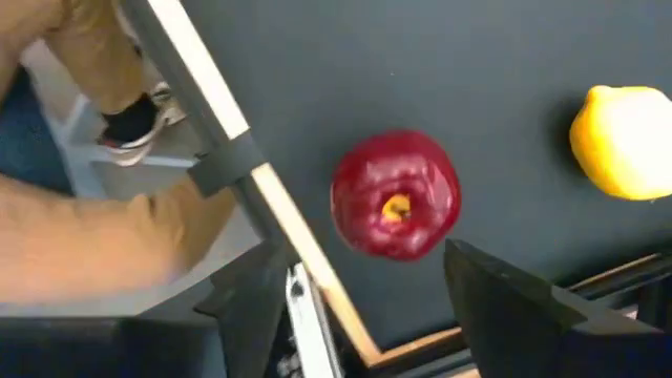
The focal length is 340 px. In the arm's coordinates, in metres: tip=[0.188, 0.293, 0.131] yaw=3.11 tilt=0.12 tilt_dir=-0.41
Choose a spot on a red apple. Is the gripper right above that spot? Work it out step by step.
Red apple: pixel (395, 185)
Spot straight below the gripper: (374, 196)
Error right in the image ≈ 0.009 m
Error up in the image ≈ 0.005 m
Image right, in the arm's axes = (cos(yaw), sin(yaw)) = (cos(3.11), sin(3.11)) = (-1.000, 0.032)
Image up, in the arm's axes = (-sin(yaw), cos(yaw)) = (-0.032, -1.000)
Move = error right × image right + error up × image up = 0.009 × (-1.000, 0.032) + 0.005 × (-0.032, -1.000) = (-0.009, -0.005) m
Target = tip + move = (0.188, 0.293) + (-0.009, -0.005) = (0.179, 0.288) m
Distance to move = √((-0.009)² + (-0.005)²) = 0.010 m
Lined up (within 0.02 m)? 0.010 < 0.02, so yes
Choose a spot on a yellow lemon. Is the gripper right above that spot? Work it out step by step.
Yellow lemon: pixel (622, 126)
Spot straight below the gripper: (374, 196)
Error right in the image ≈ 0.130 m
Error up in the image ≈ 0.028 m
Image right, in the arm's axes = (cos(yaw), sin(yaw)) = (cos(3.11), sin(3.11)) = (-1.000, 0.032)
Image up, in the arm's axes = (-sin(yaw), cos(yaw)) = (-0.032, -1.000)
Move = error right × image right + error up × image up = 0.130 × (-1.000, 0.032) + 0.028 × (-0.032, -1.000) = (-0.131, -0.024) m
Target = tip + move = (0.188, 0.293) + (-0.131, -0.024) = (0.057, 0.269) m
Distance to move = √((-0.131)² + (-0.024)²) = 0.133 m
Lined up (within 0.02 m)? 0.133 ≥ 0.02, so no
